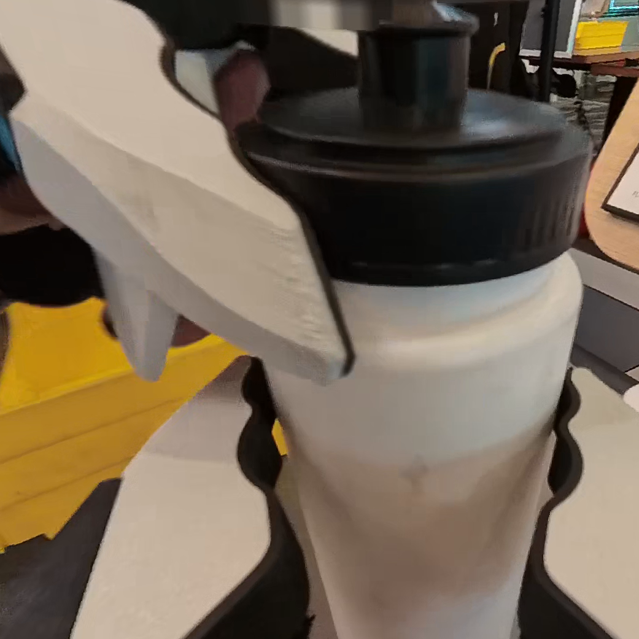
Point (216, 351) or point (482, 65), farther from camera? Point (482, 65).
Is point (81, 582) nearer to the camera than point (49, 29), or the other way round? Point (81, 582).
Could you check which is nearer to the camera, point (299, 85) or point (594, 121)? Point (299, 85).
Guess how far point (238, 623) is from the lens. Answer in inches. Approx. 2.5 inches.
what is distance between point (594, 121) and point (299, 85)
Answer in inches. Approx. 158.2 inches.
